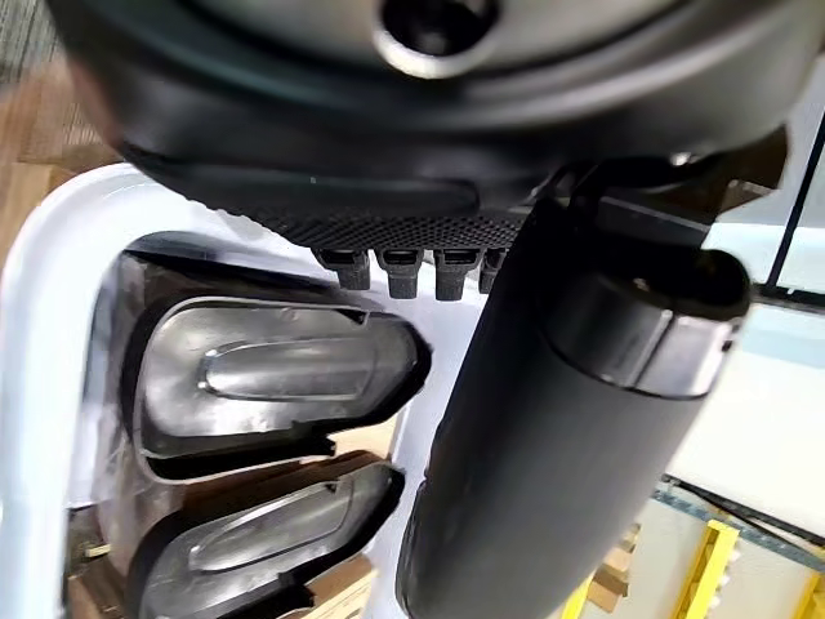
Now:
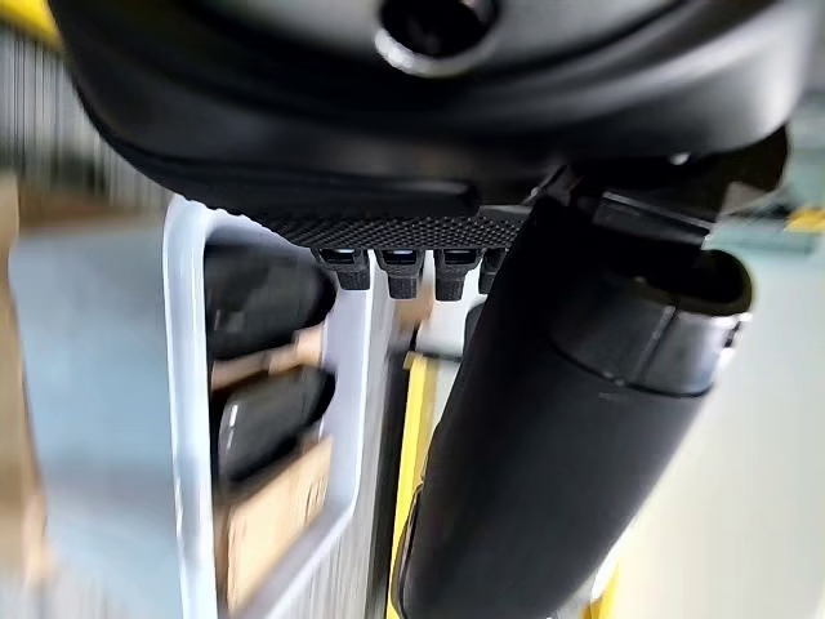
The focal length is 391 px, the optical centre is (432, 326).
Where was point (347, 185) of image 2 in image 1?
on the gripper
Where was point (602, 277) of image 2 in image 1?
on the gripper
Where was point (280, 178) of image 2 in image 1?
on the gripper
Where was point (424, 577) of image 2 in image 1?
on the gripper
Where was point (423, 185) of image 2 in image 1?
on the gripper
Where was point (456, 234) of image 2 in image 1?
on the gripper
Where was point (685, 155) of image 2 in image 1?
on the gripper
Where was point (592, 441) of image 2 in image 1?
on the gripper
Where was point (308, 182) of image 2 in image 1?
on the gripper
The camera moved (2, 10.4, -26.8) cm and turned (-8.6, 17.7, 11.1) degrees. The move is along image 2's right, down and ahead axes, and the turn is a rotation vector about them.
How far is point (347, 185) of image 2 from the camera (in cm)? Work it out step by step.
In image 1: it moves with the camera, so can't triangulate
Depth by eye ≈ 6.4 cm
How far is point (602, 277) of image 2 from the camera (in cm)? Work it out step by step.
In image 1: it moves with the camera, so can't triangulate
Depth by eye ≈ 5.4 cm
